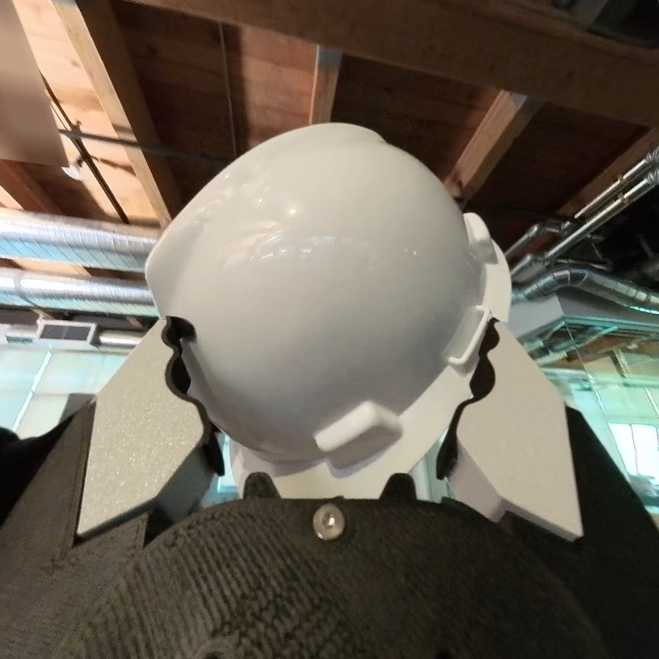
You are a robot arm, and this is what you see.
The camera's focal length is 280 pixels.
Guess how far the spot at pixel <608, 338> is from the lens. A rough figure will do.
The depth is 386 centimetres.
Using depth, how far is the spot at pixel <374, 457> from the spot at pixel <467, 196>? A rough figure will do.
Around 264 centimetres, point to point.
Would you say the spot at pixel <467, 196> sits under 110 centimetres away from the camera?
No
